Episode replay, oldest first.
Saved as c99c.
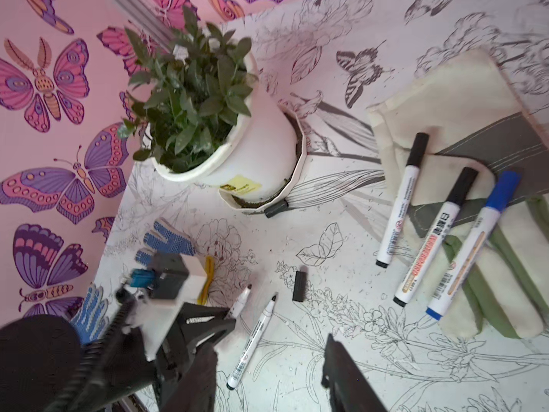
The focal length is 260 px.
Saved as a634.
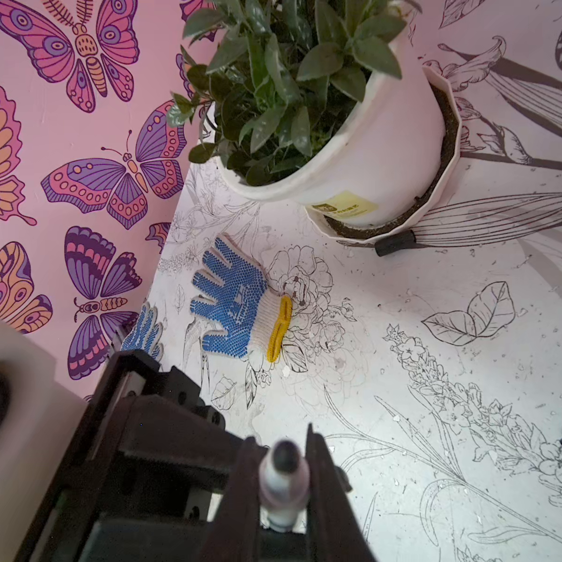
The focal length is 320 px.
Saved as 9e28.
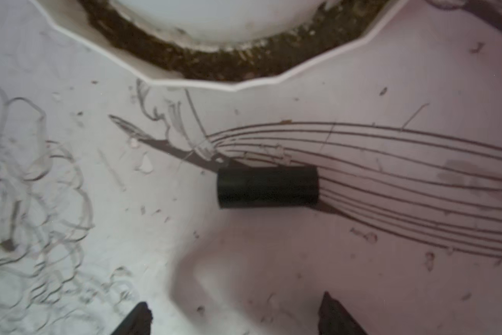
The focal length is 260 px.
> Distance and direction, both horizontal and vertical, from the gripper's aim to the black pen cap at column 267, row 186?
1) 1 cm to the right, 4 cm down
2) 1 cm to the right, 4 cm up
2)
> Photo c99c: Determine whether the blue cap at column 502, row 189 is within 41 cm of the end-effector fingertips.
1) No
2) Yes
2)
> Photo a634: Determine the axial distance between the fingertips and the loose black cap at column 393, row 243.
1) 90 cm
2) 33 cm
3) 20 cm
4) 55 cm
3)
